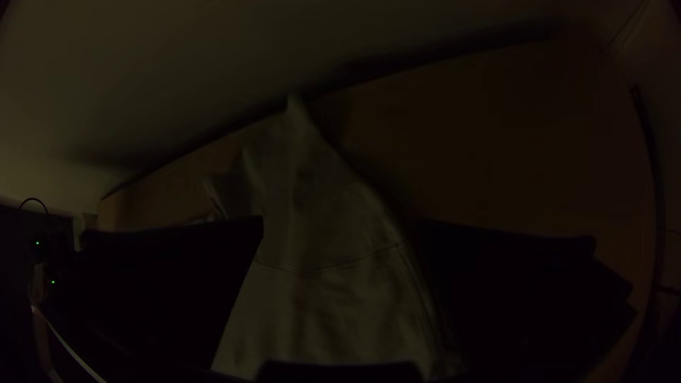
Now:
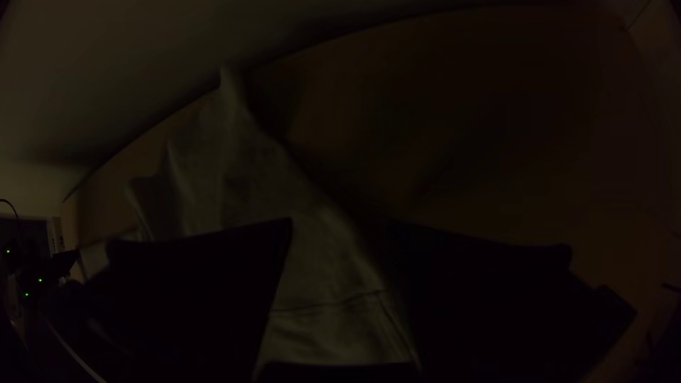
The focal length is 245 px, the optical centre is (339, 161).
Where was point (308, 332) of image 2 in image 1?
[348, 283]
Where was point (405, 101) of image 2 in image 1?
[415, 124]
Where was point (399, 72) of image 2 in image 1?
[411, 105]
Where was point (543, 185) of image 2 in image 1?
[509, 178]
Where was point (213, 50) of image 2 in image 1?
[280, 83]
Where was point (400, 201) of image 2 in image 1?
[411, 186]
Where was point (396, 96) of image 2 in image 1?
[409, 121]
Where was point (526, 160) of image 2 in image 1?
[496, 161]
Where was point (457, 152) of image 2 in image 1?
[448, 156]
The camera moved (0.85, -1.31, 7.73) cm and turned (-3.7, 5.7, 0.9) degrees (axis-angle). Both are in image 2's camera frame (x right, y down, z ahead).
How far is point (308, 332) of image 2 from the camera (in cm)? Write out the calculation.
Same point in image 1: (348, 283)
Lens distortion: too large to triangulate
Depth ≈ 12.3 cm
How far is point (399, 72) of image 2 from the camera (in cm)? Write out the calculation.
Same point in image 1: (411, 105)
Lens distortion: too large to triangulate
Depth ≈ 12.8 cm
